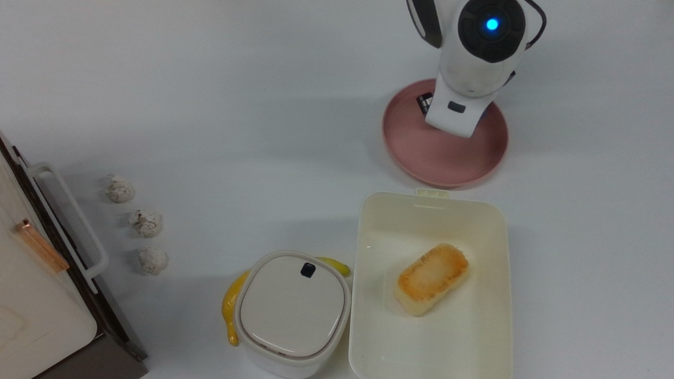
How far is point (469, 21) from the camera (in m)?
0.62
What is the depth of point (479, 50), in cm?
62.6
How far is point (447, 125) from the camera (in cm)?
77.2
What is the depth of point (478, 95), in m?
0.74
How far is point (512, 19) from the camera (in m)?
0.62
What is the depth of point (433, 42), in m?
0.70
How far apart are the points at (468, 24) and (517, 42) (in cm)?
5.6
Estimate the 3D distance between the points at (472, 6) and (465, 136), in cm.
19.5
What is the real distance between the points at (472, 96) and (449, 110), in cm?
3.3
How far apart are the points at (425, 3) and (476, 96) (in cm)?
14.0
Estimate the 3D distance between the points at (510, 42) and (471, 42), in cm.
4.0
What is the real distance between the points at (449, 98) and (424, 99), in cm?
11.5
